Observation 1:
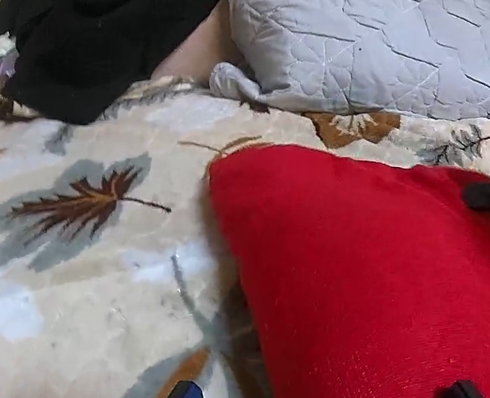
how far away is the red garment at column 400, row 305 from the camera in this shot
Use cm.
11.9 cm
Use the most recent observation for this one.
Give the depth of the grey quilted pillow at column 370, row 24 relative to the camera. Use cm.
42.0 cm
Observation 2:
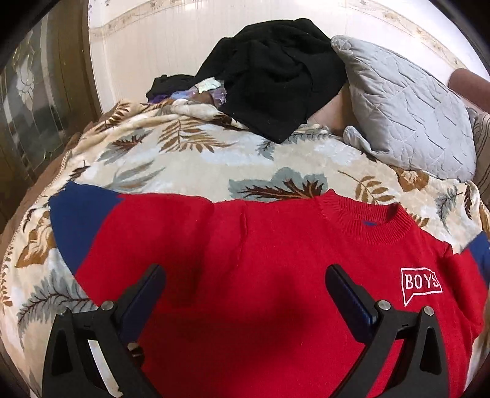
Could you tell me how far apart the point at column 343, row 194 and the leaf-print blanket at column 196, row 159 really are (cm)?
23.4 cm
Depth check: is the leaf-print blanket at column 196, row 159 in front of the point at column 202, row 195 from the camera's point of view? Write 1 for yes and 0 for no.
0
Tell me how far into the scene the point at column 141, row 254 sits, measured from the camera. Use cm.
15.3 cm
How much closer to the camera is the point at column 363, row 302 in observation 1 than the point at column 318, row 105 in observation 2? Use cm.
27.3 cm
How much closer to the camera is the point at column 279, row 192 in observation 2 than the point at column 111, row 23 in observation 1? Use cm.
17.0 cm
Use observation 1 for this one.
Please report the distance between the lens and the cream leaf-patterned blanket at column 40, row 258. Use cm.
21.8 cm
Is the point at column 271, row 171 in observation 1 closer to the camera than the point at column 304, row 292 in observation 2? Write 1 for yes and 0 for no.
0
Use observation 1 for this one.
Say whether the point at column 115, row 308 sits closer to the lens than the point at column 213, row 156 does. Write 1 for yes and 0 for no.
1
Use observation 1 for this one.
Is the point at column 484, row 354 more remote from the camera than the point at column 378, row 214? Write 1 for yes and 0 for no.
0
